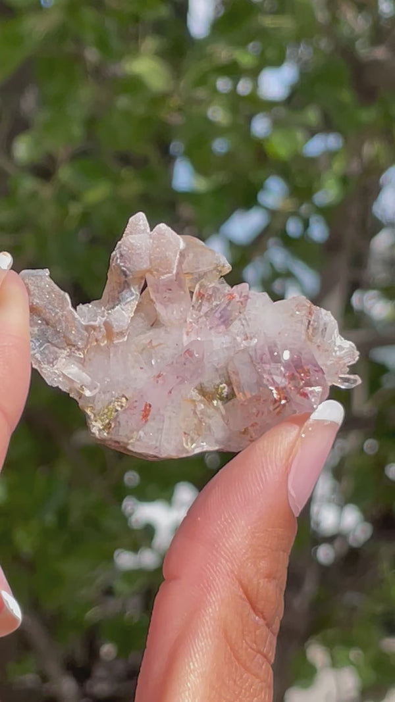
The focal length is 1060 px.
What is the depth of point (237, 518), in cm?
15.0
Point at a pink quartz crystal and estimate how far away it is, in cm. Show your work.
Pixel: (181, 350)
Endpoints: (32, 325), (355, 378)
Size in the image = √((355 - 32)² + (378 - 325)²) = 327 px
True size ≈ 4.8 cm
Distance from the camera = focal length · true size / size in the image = 1060 · 4.8 / 327 = 15.6 cm
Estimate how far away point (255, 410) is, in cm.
15.8
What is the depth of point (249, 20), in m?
0.205
